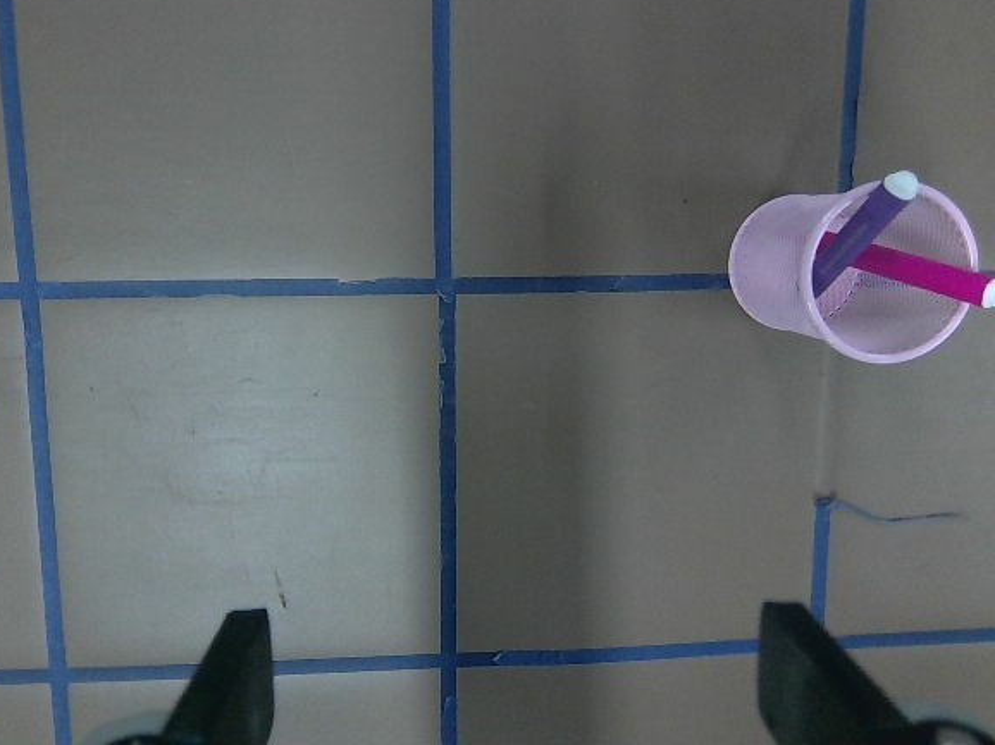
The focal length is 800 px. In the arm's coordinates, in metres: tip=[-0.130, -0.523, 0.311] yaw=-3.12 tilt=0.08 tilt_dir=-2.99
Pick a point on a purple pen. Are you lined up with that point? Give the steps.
Purple pen: pixel (897, 190)
Going straight down, the gripper lands at: (430, 376)
Error right in the picture ~ 0.212 m
Error up in the picture ~ 0.099 m
Picture right, in the arm's axes = (cos(yaw), sin(yaw)) = (cos(-3.12), sin(-3.12)) = (-1.000, -0.022)
Picture up, in the arm's axes = (-sin(yaw), cos(yaw)) = (0.022, -1.000)
Move = error right * picture right + error up * picture up = 0.212 * (-1.000, -0.022) + 0.099 * (0.022, -1.000) = (-0.210, -0.104) m
New position = tip + move = (-0.130, -0.523) + (-0.210, -0.104) = (-0.340, -0.627) m
Length of the move = sqrt((-0.210)**2 + (-0.104)**2) = 0.234 m
Lined up (within 0.02 m)? 0.234 >= 0.02, so no
